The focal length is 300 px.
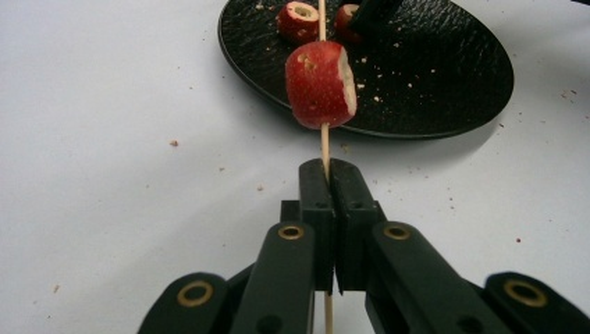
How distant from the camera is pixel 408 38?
9.53 inches

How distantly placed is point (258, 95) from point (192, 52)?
6.6 cm

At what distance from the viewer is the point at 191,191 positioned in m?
0.152

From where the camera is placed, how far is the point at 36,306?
0.116 meters

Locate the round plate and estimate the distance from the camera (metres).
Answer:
(430, 77), 0.212 metres

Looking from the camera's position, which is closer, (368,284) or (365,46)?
(368,284)

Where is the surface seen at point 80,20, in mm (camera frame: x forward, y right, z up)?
(231, -166, 113)

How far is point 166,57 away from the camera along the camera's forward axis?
0.701 feet

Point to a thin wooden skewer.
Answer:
[323, 142]

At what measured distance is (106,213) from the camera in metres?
0.141

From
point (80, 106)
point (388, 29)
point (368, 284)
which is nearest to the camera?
point (368, 284)

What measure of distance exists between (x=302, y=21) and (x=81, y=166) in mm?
160

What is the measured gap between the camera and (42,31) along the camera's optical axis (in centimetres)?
21.8

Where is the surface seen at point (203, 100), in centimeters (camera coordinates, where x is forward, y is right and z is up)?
(19.1, -5.8, 4.2)

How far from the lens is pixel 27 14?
0.747ft

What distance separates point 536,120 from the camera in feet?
0.694

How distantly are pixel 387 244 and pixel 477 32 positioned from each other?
0.244 meters

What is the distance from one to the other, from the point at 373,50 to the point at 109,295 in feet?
0.728

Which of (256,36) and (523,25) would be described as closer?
(256,36)
